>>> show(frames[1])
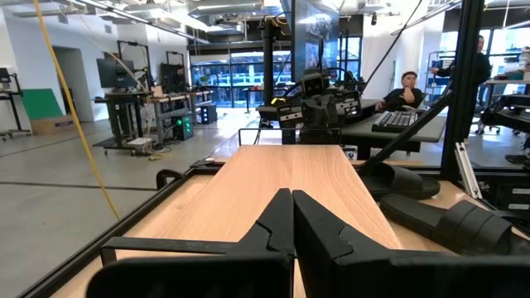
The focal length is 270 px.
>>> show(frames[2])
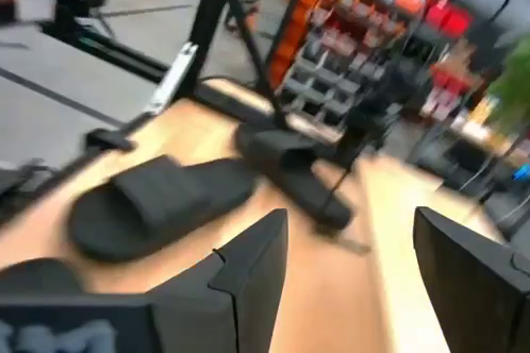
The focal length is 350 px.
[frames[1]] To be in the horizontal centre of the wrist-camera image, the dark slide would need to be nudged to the left.
